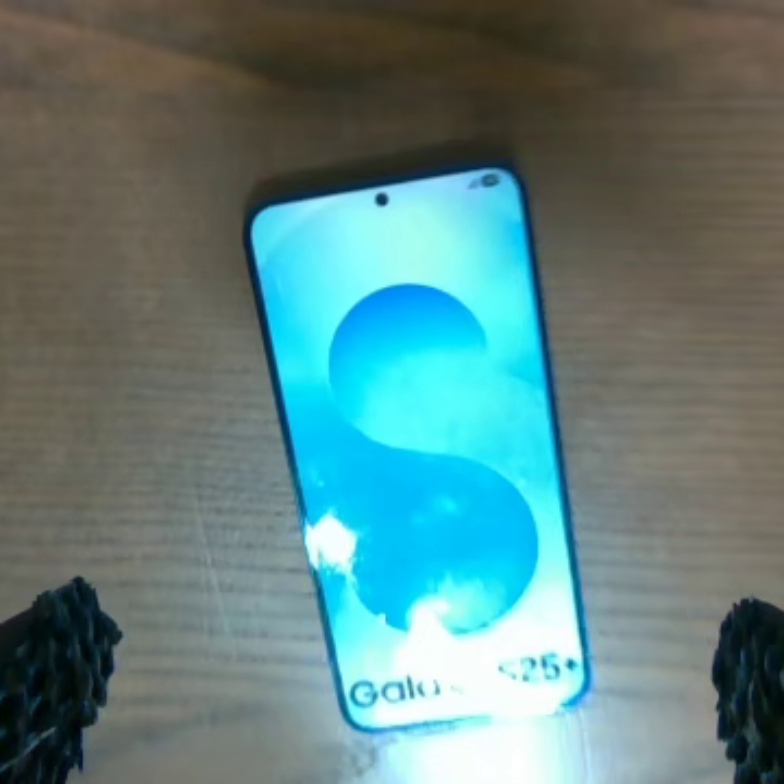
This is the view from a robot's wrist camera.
Before I pick it up, is the phone wider than 5 centimetres? (yes/no) Answer: Yes.
What's the range from the camera to the phone? [centimeters] Roughly is fine. Say it as you would aloud. Answer: Eighteen centimetres.
How long do you think the phone is? [centimeters] Roughly is fine. Say it as you would aloud. Answer: Fifteen centimetres.
